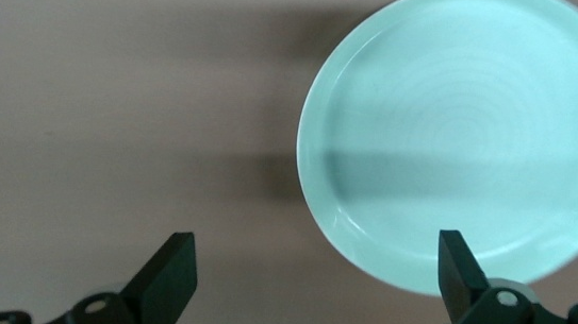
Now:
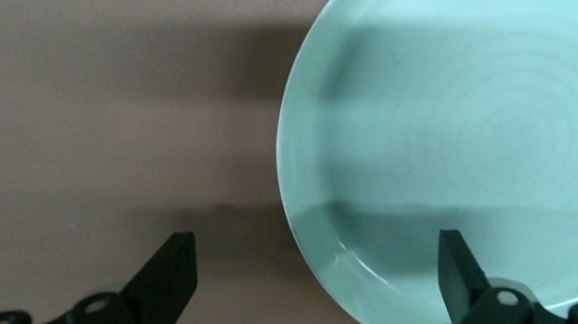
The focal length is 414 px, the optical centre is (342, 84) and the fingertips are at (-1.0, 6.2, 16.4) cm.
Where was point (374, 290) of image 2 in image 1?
[365, 244]
